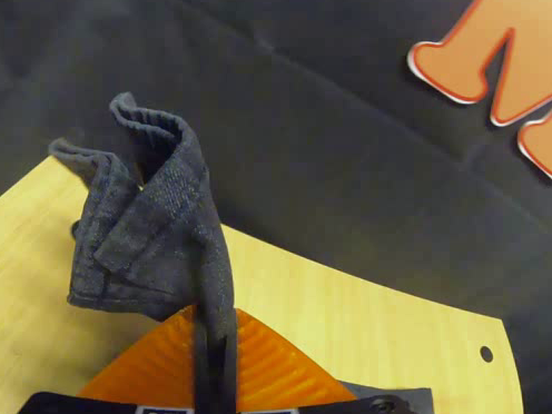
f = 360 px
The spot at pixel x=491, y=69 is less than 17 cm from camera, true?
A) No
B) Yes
A

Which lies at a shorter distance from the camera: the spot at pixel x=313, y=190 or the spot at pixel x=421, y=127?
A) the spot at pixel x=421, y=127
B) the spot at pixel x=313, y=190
A

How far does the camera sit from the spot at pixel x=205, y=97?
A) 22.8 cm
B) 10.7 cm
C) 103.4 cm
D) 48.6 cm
D

